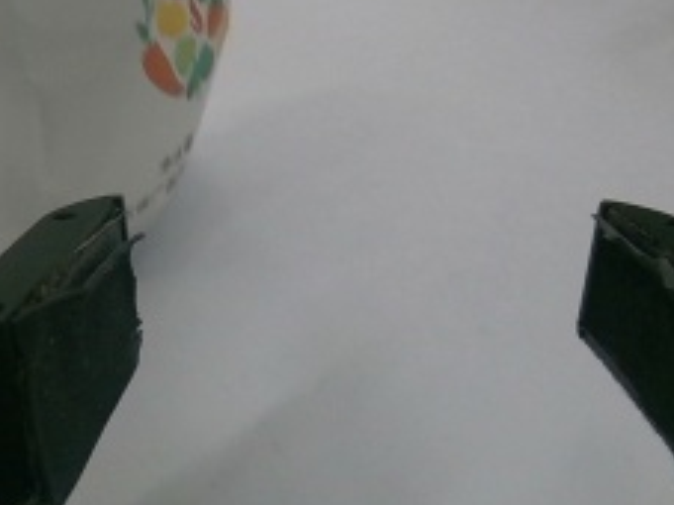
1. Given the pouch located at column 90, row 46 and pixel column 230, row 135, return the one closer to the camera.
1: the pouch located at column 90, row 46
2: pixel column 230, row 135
1
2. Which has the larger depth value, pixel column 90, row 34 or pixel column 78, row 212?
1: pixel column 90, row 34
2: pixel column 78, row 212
1
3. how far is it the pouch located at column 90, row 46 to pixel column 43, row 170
2.9 cm
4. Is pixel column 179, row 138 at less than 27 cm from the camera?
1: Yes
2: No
1
